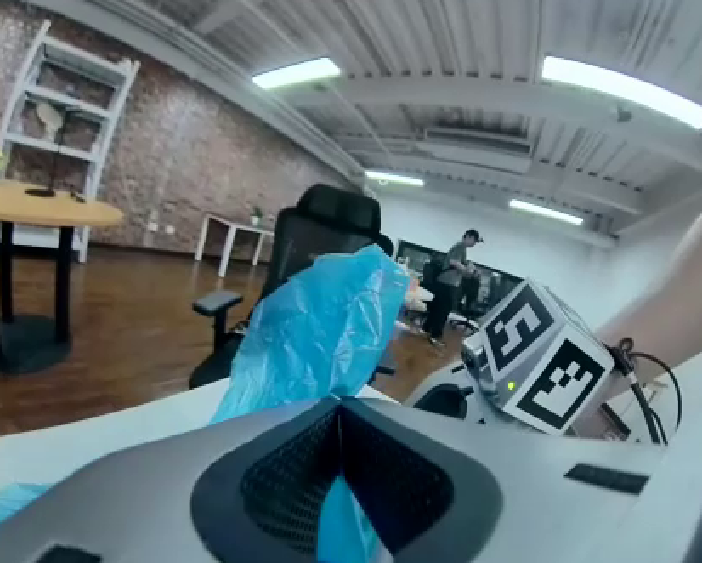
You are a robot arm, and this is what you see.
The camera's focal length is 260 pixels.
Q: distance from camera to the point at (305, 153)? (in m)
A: approximately 4.614 m
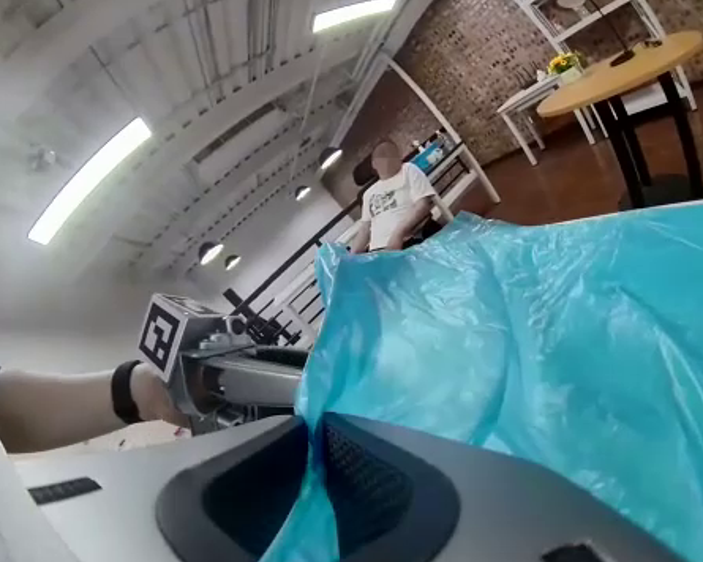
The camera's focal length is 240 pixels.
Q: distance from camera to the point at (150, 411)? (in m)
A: approximately 0.177 m
